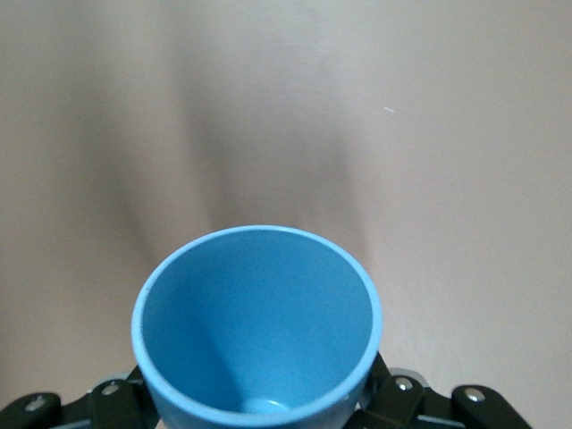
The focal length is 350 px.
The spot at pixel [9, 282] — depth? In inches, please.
11.8
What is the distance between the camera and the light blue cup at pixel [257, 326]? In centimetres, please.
15.8
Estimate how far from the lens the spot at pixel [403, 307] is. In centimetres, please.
24.6
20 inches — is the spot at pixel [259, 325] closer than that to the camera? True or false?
True
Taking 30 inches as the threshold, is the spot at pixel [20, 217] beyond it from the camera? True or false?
False
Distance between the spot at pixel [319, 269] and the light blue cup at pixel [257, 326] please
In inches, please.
1.7
